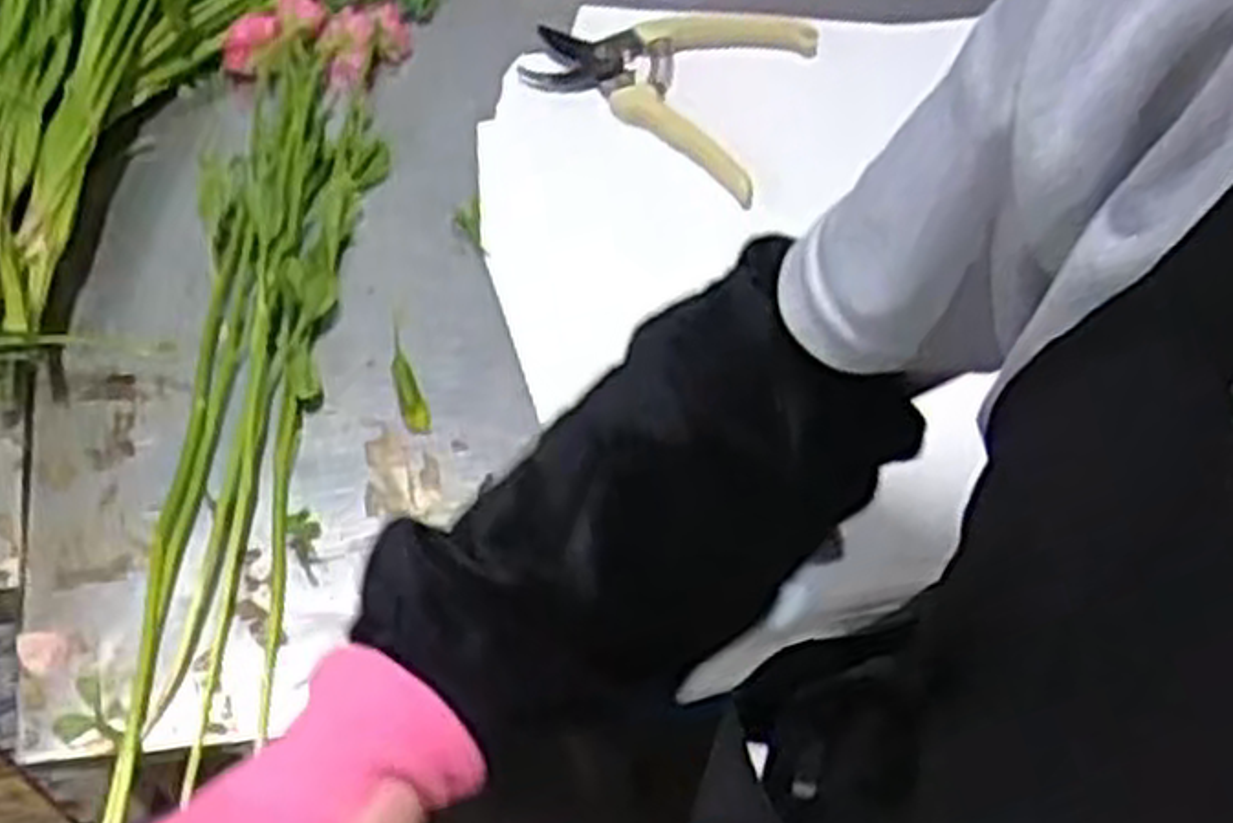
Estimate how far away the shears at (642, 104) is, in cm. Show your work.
Opposite edges: (519, 75), (749, 174)
Real size across the view ≈ 15.0 cm
Size in the image = √((749 − 519)² + (174 − 75)²) = 250 px
Focal length ≈ 1400 px
Depth = focal length × real size / size in the image = 1400 × 15.0 / 250 = 84.0 cm
